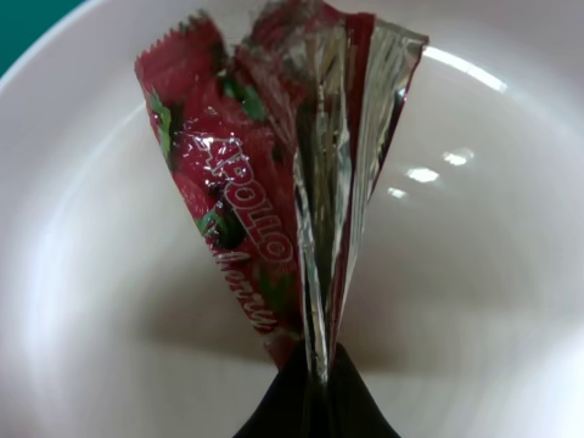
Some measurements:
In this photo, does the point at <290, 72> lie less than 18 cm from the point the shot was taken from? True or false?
True.
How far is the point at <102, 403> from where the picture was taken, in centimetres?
Roughly 10.5 cm.
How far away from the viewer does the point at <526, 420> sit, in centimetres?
Roughly 9.1 cm.
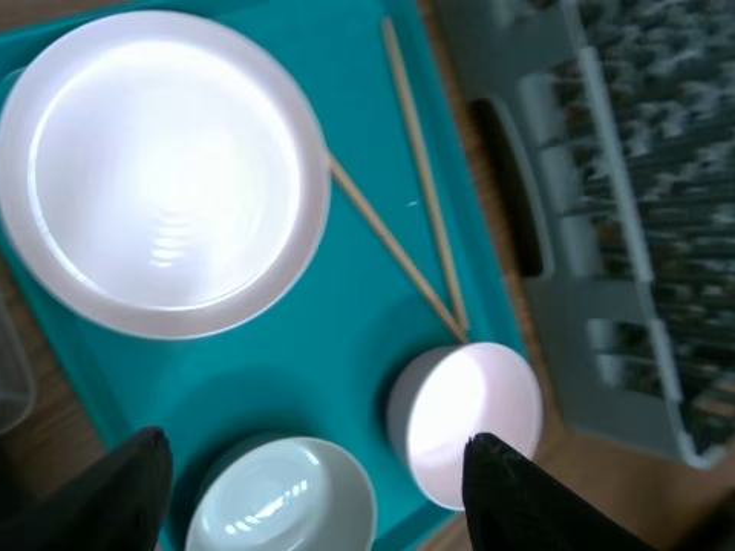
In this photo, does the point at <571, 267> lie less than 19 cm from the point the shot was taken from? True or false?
False.
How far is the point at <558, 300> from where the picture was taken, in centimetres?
Roughly 41.7 cm.
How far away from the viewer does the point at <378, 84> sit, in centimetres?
Roughly 35.9 cm.
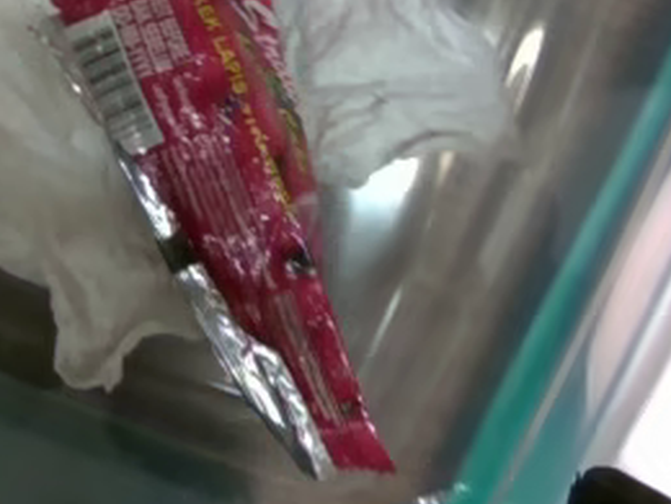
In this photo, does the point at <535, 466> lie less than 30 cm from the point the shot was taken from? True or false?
True.
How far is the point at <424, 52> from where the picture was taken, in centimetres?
Roughly 20.6 cm.
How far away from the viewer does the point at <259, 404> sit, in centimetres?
Roughly 20.7 cm.
